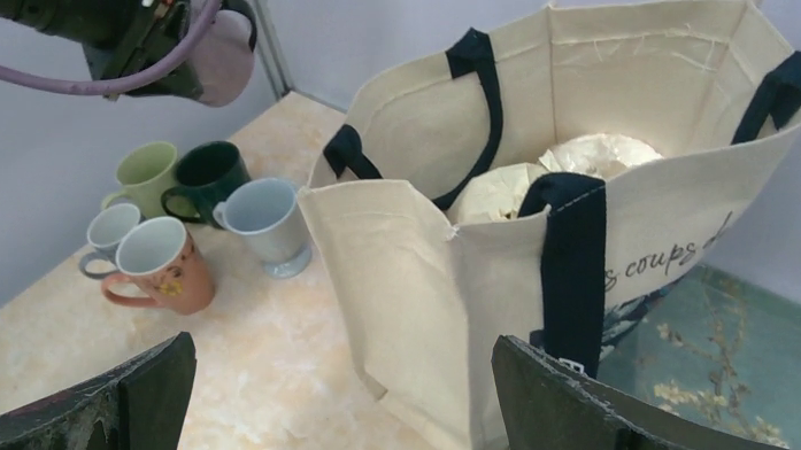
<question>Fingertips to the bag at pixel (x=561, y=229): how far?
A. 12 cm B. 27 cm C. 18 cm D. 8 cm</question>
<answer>C</answer>
